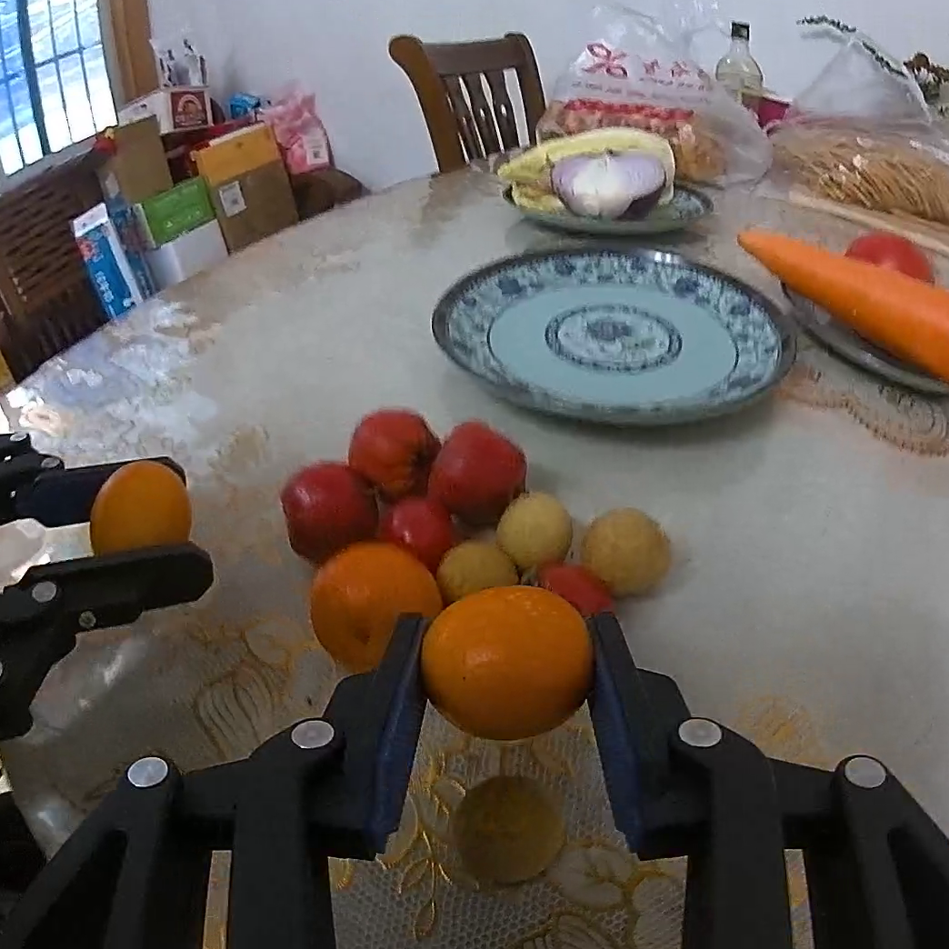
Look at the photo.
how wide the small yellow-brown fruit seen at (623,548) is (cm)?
2.5 cm.
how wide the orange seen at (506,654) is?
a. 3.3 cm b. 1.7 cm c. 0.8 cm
a
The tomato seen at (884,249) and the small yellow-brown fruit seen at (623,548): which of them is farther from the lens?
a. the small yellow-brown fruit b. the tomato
b
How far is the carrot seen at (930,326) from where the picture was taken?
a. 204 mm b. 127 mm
a
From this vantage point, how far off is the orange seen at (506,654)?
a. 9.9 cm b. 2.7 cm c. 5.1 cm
a
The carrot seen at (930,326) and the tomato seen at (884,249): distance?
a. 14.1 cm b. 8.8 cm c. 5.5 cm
b
